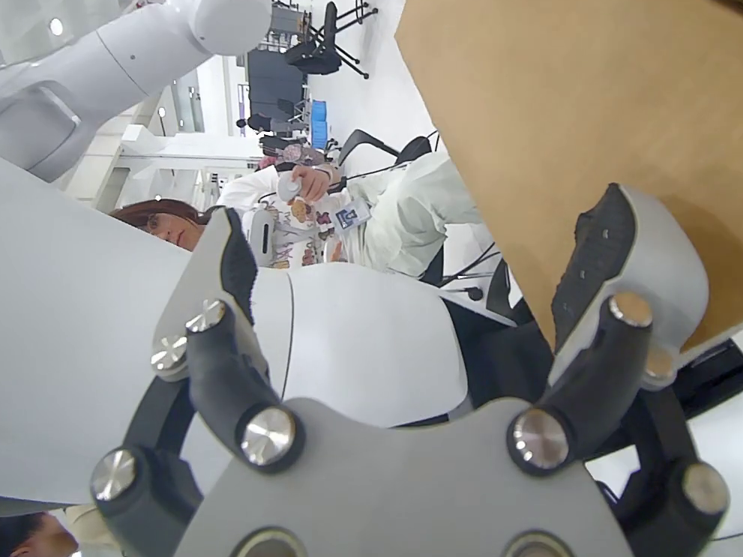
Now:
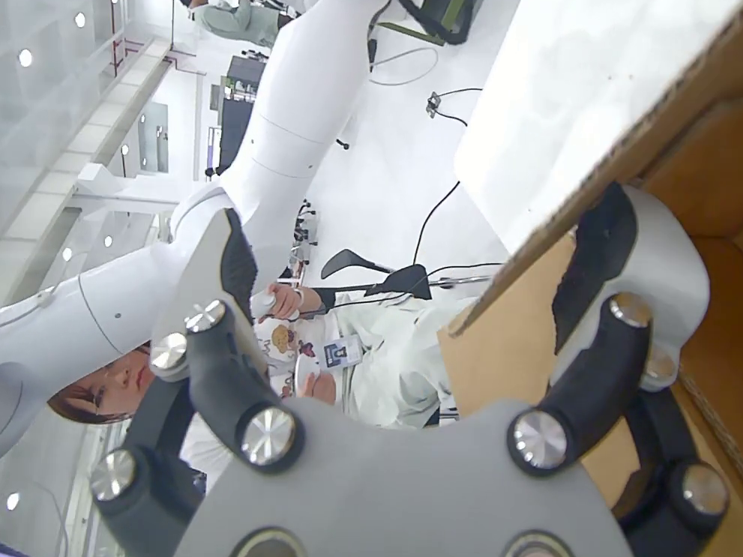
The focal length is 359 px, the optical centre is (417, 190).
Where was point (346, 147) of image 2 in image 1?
[366, 76]
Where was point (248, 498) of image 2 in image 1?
on the gripper
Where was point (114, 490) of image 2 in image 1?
on the gripper
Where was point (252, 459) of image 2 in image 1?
on the gripper
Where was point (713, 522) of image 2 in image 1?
on the gripper
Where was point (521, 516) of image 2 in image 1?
on the gripper
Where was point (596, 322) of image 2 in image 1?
on the gripper
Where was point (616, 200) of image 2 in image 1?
on the gripper
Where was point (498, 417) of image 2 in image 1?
on the gripper
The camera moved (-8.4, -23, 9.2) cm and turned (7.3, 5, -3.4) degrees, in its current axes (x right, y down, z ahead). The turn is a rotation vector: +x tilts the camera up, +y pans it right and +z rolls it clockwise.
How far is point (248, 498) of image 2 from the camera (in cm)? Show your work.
In image 1: it moves with the camera, so can't triangulate
Estimated depth ≈ 5.1 cm
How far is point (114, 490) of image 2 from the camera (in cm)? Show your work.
In image 1: it moves with the camera, so can't triangulate
Estimated depth ≈ 5.5 cm
